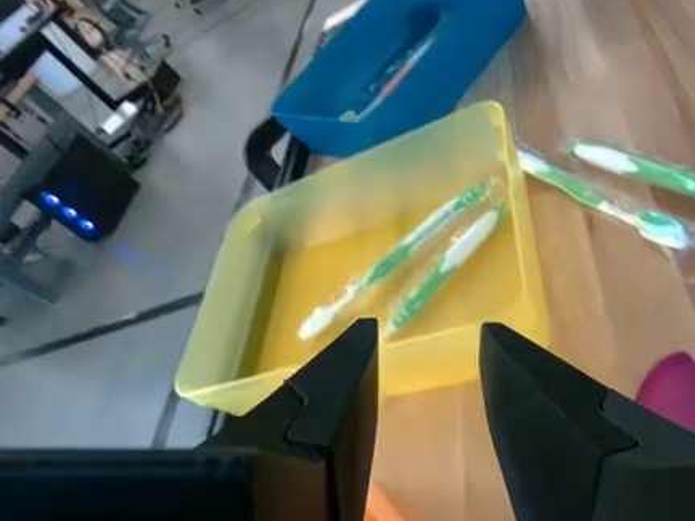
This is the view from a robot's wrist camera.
Depth check: is the spot at pixel x=185, y=116 in front of the spot at pixel x=338, y=264 from the camera's point of view? (Y/N)

N.

Depth check: is the spot at pixel x=76, y=82 in front of the spot at pixel x=8, y=283 from the camera's point of view? (Y/N)

N.

Depth check: is the spot at pixel x=457, y=404 in front of the spot at pixel x=12, y=90 from the camera's point of view? (Y/N)

Y.

